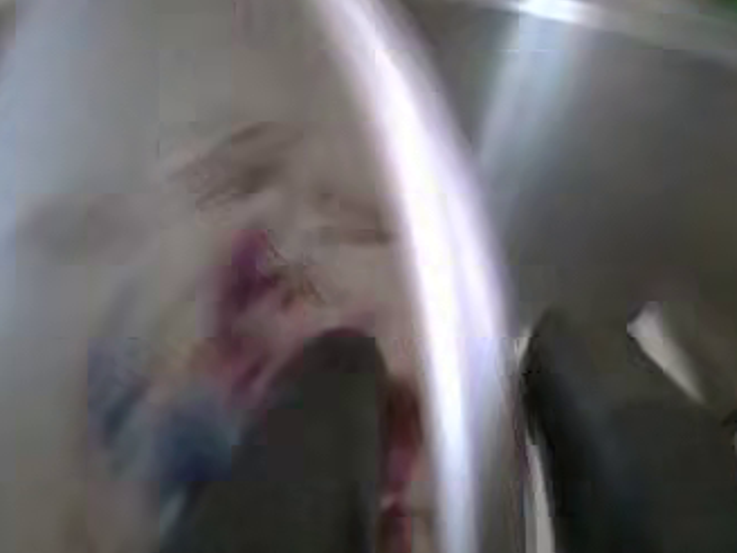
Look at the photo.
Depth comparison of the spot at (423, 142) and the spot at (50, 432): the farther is the spot at (50, 432).
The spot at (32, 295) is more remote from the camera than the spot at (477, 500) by 13 centimeters.
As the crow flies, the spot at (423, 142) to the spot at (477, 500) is 3 centimeters.
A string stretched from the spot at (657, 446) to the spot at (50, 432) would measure 16 centimeters.
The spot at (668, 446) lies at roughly 7 centimeters from the camera.
